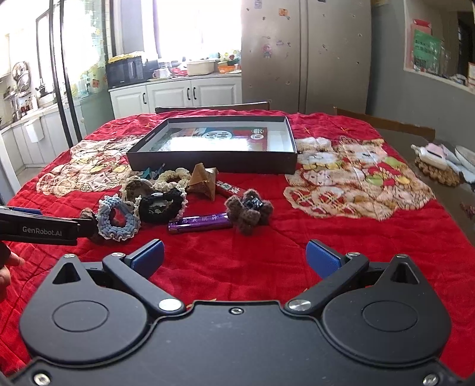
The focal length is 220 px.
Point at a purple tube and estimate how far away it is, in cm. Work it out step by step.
Pixel: (211, 221)
Edges: (168, 227), (229, 220)
Apparent size = √((229 − 168)² + (227 − 220)²) = 61 px
Actual size ≈ 7.8 cm
Depth = focal length × actual size / apparent size = 220 × 7.8 / 61 = 28.1 cm
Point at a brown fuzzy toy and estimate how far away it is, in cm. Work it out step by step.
Pixel: (246, 212)
Edges: (231, 221), (266, 200)
Apparent size = √((266 − 231)² + (221 − 200)²) = 41 px
Actual size ≈ 5.0 cm
Depth = focal length × actual size / apparent size = 220 × 5.0 / 41 = 26.8 cm
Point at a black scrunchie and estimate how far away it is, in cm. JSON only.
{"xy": [152, 215], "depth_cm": 27.2}
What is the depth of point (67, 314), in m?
0.040
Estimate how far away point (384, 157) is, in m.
0.411
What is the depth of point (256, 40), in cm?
119.9
